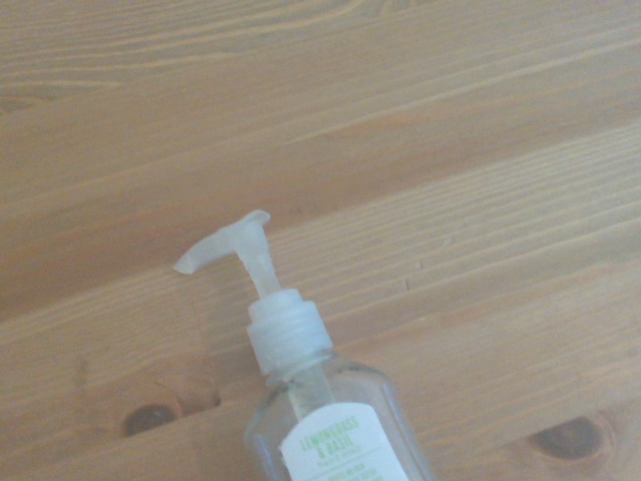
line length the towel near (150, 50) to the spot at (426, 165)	can't see any towel
